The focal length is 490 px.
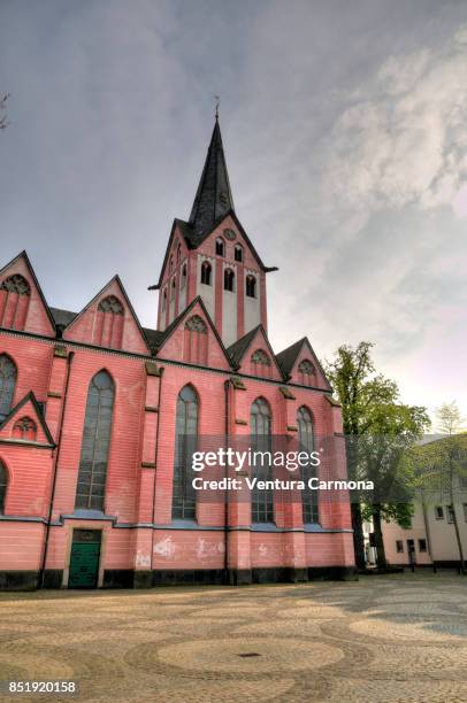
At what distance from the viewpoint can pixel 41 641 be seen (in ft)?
31.4

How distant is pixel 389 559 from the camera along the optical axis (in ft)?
203

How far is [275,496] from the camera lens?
30.3m

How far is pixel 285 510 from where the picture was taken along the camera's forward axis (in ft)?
98.6

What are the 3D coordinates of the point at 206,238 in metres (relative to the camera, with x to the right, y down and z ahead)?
(-2.27, -9.53, 41.62)

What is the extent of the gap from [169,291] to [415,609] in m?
33.9

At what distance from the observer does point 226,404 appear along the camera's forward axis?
30688 mm

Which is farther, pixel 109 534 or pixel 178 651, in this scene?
pixel 109 534

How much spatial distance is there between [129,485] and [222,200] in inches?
1186

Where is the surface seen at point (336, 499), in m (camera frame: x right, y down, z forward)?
(6.70, 9.62, 32.19)

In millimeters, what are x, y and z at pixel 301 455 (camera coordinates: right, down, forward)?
(4457, 6780, 32219)

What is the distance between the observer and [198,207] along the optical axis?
4706cm

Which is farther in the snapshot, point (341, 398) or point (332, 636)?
point (341, 398)

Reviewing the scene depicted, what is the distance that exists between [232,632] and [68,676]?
4.76m

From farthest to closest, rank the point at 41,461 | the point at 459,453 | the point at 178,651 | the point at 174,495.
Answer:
the point at 459,453
the point at 174,495
the point at 41,461
the point at 178,651

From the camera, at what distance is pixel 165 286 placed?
45469 mm

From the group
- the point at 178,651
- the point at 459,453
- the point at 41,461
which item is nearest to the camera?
the point at 178,651

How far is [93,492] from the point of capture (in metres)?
25.3

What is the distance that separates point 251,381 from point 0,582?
17757 mm

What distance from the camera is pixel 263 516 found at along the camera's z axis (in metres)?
29.7

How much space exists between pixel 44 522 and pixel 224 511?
33.0ft

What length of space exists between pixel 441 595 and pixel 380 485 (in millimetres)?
20721

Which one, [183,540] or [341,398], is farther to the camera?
[341,398]
